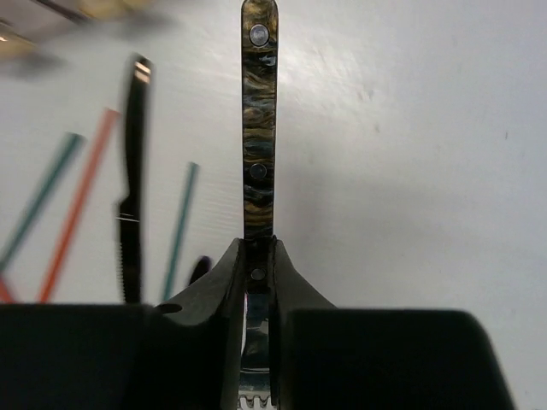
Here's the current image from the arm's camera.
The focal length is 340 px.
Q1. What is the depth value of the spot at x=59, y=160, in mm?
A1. 245 millimetres

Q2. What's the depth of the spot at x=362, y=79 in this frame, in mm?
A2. 215 millimetres

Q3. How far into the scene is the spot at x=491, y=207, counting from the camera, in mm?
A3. 225 millimetres

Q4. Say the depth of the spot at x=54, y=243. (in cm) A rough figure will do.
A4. 26 centimetres

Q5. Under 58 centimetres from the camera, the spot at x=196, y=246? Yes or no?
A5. yes

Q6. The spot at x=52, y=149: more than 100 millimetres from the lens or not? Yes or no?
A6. yes

